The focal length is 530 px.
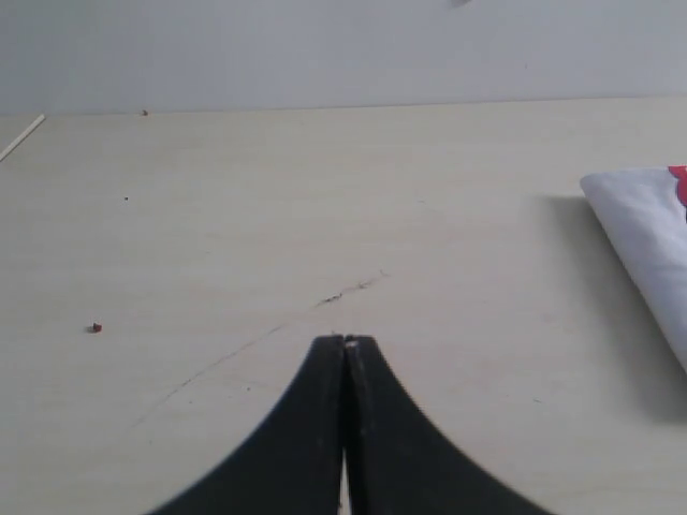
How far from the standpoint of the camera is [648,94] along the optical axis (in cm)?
67.1

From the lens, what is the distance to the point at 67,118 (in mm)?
666

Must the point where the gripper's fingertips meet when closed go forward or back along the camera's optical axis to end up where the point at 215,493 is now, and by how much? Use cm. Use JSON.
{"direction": "back", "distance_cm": 5.8}

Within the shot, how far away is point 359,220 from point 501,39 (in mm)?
320

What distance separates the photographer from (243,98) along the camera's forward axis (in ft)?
2.177

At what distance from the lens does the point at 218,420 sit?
0.303 m

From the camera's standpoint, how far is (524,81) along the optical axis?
658 millimetres

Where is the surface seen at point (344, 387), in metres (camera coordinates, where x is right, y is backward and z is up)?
(0.000, -0.095, -0.028)

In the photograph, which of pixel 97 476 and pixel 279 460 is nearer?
pixel 279 460

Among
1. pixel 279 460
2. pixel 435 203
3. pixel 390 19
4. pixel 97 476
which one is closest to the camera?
pixel 279 460

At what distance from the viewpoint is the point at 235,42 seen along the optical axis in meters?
0.618

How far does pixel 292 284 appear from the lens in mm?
395

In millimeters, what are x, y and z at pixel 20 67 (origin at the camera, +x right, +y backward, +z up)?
(-379, -632, 197)

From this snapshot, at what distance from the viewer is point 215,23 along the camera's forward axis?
60.4cm

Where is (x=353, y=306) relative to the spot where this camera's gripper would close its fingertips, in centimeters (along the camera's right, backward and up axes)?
(0.7, -25.5, -2.0)

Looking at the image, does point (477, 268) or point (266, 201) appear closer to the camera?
point (477, 268)

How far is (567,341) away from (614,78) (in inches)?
17.79

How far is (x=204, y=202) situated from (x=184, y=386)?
214 millimetres

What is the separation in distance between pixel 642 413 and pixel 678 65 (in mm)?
523

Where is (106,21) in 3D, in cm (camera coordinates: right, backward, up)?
(-26.4, -60.1, 23.8)

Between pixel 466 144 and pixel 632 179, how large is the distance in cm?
18.0

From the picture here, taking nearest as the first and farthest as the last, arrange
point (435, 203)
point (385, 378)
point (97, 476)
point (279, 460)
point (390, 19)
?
point (279, 460)
point (385, 378)
point (97, 476)
point (435, 203)
point (390, 19)

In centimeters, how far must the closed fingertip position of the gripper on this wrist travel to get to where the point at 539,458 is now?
20.7

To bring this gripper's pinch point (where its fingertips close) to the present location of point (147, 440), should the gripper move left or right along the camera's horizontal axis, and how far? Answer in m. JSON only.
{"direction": "left", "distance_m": 0.109}

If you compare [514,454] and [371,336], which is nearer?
[514,454]

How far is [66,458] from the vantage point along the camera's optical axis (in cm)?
28.8

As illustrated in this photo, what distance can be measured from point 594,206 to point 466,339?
0.191m
